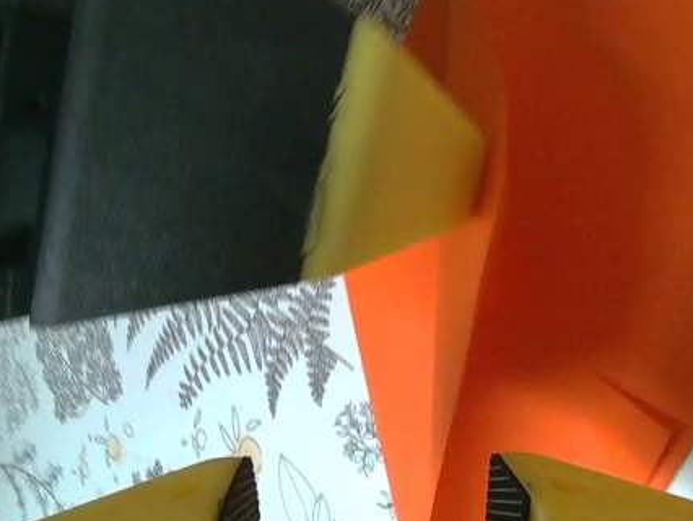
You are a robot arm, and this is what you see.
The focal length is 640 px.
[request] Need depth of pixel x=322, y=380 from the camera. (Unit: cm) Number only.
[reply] 17.4
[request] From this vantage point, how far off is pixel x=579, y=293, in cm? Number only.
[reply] 12.6
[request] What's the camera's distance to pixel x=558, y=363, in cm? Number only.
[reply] 12.9
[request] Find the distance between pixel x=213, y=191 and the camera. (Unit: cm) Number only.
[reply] 8.1
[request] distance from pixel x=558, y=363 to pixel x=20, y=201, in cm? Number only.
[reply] 10.2
